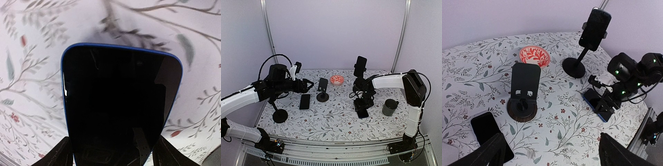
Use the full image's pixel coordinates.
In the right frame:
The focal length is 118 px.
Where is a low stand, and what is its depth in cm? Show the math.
Location: (525, 81)
Opposite edges: (510, 91), (537, 94)
Size in the image = sqrt((537 - 510)^2 + (94 - 91)^2) = 27 px
Real size: about 6.8 cm
Depth = focal length * real size / size in the image = 118 * 6.8 / 27 = 29.7 cm
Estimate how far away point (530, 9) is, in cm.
48.1
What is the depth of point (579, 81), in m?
0.491
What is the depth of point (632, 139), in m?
0.397
